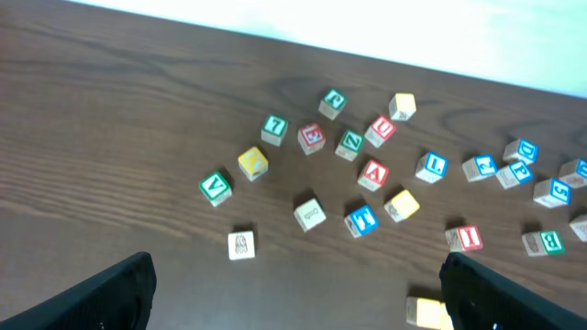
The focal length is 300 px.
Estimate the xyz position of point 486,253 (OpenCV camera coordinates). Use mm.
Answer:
(274, 126, 423)

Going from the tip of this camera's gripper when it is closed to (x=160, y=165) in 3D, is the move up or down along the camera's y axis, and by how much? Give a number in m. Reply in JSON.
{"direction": "up", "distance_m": 0.034}

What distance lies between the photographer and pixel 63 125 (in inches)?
16.64

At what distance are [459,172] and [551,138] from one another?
0.655 feet

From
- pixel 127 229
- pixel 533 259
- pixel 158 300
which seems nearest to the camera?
pixel 158 300

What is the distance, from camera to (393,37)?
487mm

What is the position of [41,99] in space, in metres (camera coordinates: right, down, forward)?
(-0.372, -0.097, 0.433)

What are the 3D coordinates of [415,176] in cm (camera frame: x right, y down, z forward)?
(18.4, 1.7, 45.3)

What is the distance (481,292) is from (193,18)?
22.13 inches

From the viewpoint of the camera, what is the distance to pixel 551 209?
459mm

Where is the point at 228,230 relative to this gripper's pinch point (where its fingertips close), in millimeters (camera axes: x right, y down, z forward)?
(-87, 53, 300)

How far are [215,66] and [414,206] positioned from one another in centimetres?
37.3

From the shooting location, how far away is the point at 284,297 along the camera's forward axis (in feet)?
1.229

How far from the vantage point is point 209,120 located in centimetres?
45.0

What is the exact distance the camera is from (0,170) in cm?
39.1

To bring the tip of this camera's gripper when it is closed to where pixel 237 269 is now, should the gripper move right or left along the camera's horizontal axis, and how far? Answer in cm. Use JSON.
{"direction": "left", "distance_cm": 7.3}

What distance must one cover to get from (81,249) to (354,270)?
0.348 meters

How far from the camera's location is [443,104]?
507mm

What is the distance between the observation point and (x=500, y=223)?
441 mm

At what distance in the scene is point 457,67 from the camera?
526 millimetres

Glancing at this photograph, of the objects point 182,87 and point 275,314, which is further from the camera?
point 182,87

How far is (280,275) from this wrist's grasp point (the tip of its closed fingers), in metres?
0.308

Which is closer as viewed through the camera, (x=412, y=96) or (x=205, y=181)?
(x=205, y=181)

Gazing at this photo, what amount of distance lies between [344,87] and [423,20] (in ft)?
0.500

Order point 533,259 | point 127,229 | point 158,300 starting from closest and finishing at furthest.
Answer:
1. point 158,300
2. point 127,229
3. point 533,259

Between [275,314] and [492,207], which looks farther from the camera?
[492,207]

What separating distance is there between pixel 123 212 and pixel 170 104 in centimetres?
17.0
